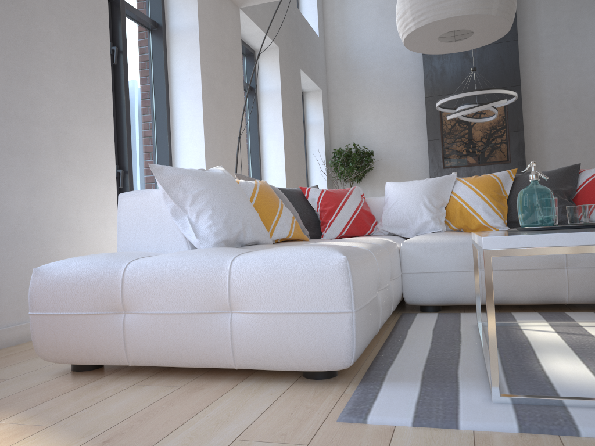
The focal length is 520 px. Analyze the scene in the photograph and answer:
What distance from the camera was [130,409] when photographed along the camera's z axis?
1.49 m

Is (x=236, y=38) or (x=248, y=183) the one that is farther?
(x=236, y=38)

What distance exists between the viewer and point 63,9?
3053 mm

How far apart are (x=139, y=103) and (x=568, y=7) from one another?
289 inches

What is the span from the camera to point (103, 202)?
3.29 m

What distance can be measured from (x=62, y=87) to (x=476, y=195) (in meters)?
2.62

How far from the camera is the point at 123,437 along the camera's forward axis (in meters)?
1.27

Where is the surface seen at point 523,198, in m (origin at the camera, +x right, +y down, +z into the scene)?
(0.85, -0.09, 1.93)

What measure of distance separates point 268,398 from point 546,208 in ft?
3.96

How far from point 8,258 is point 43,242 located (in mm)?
243

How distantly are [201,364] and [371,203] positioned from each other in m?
2.35

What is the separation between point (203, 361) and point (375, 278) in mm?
698

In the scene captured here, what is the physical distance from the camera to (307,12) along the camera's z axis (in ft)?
30.2

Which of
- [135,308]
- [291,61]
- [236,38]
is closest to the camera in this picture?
[135,308]

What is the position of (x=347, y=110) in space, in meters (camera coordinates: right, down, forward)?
(0.92, -2.06, 9.43)

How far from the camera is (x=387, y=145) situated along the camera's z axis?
30.2ft

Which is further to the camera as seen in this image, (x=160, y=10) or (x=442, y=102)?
(x=442, y=102)

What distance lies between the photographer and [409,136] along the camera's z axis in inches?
358

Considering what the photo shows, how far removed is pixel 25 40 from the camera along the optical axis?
276 cm

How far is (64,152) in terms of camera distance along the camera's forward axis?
2.99 meters

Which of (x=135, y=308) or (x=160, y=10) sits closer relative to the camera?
(x=135, y=308)

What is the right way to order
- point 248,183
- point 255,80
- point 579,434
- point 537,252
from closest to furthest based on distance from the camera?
point 579,434
point 537,252
point 248,183
point 255,80

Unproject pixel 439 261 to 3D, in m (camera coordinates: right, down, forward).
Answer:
(0.77, 0.21, 2.78)
